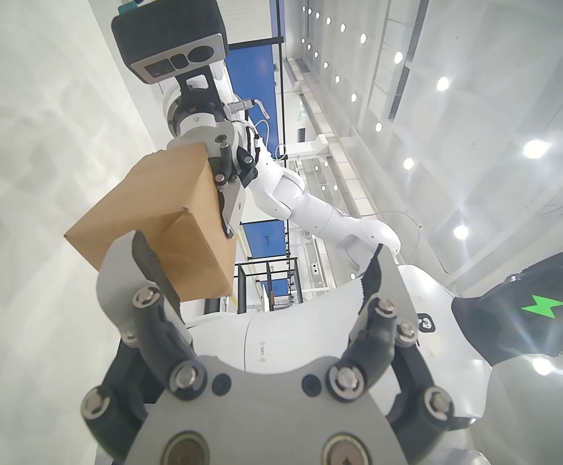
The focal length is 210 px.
additional distance the surface at (355, 132) beyond the surface at (117, 76) (cm): 548
the carton near (162, 206) distance to camera (cm): 12
true distance the carton near (162, 206) to the surface at (301, 7) (cm): 929
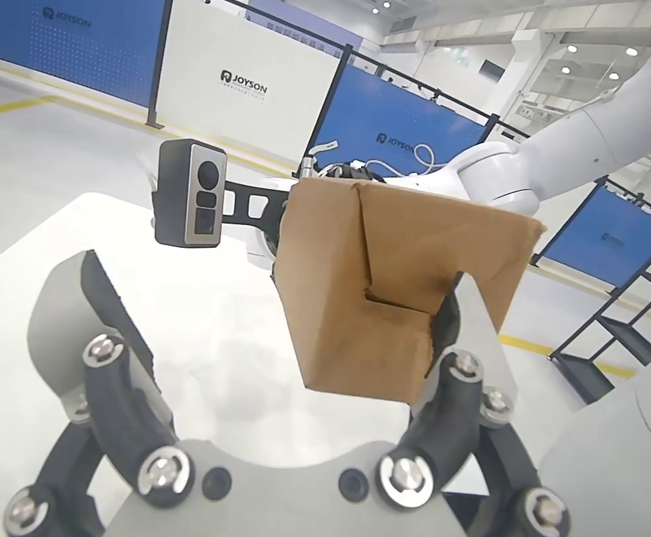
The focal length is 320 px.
additional distance the surface at (260, 27) beyond the carton near (341, 234) (cm): 219
the surface at (454, 38) distance to camera (cm): 532
true distance the carton near (341, 234) to the surface at (260, 27) (cm): 290
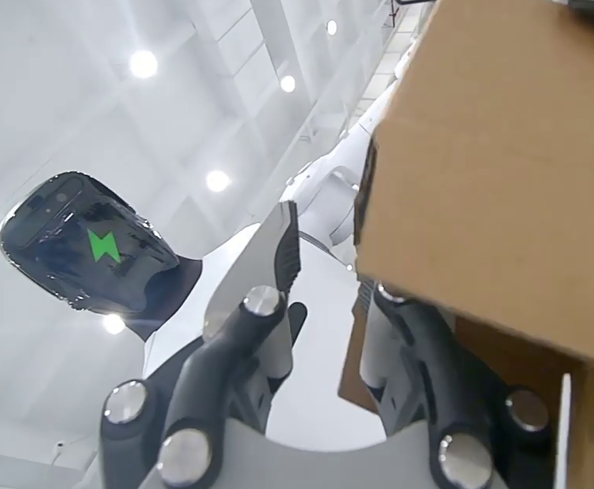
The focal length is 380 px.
the surface at (84, 117) distance to camera (cm): 365
true distance the surface at (212, 266) to the surface at (84, 117) (cm): 390
